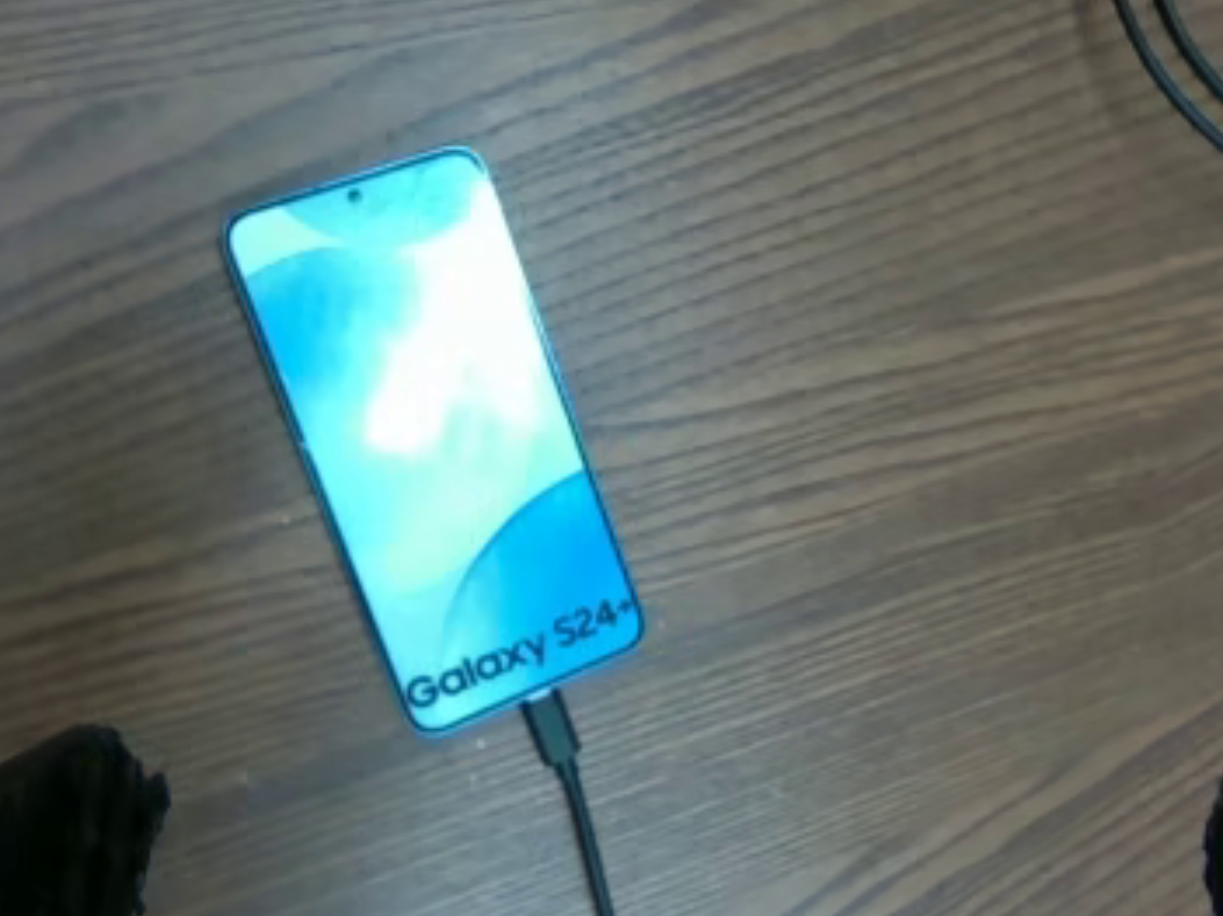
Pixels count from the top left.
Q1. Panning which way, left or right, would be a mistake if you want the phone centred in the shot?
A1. Right

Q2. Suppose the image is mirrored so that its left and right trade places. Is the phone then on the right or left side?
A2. Right

